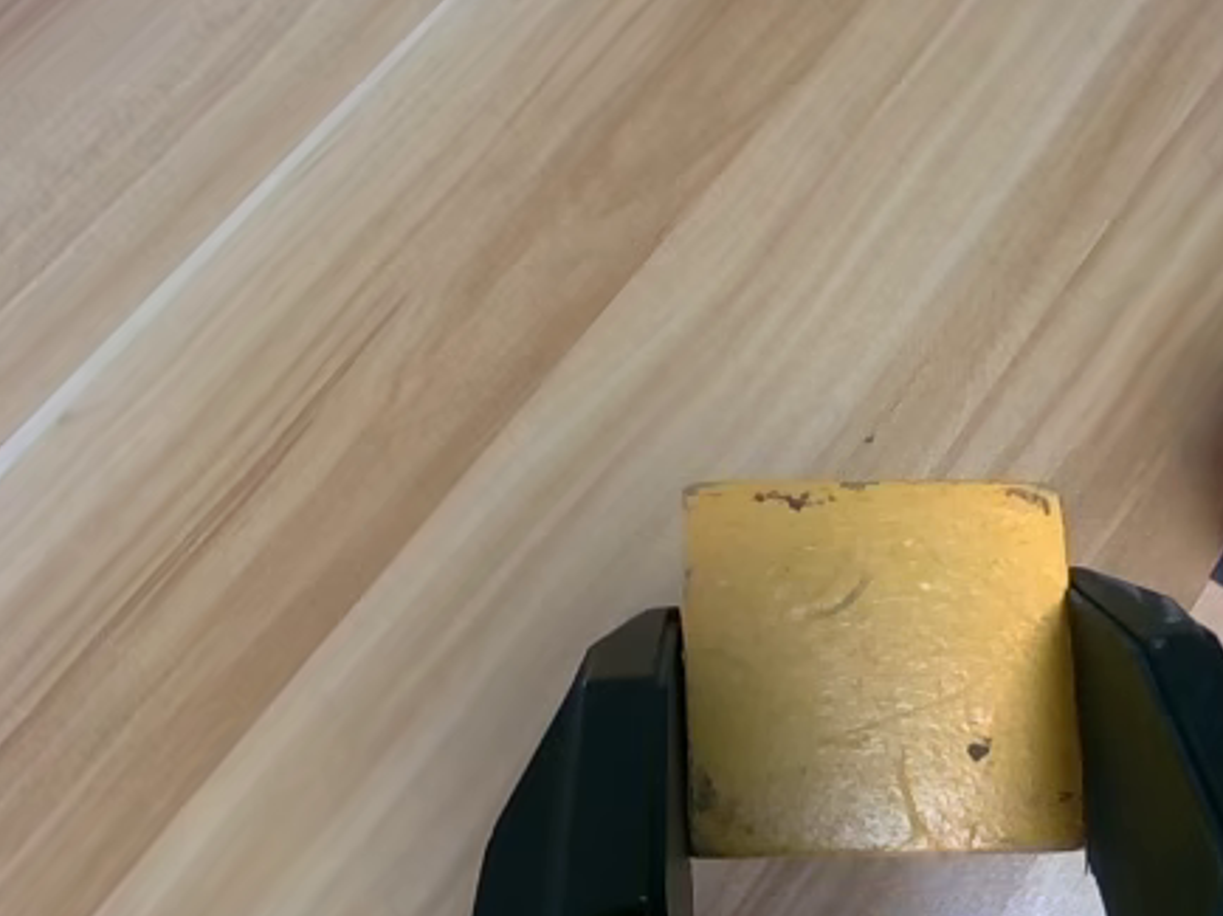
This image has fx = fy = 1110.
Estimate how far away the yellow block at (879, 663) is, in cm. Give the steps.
Real size ≈ 3.7 cm
Edge pixels: (875, 484), (885, 853)
Size in the image = √((885 − 875)² + (853 − 484)²) = 369 px
Distance from the camera = focal length × real size ÷ size in the image = 1110 × 3.7 ÷ 369 = 11.1 cm
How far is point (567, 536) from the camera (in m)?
0.230
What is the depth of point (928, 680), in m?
0.109
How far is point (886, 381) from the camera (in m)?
0.238
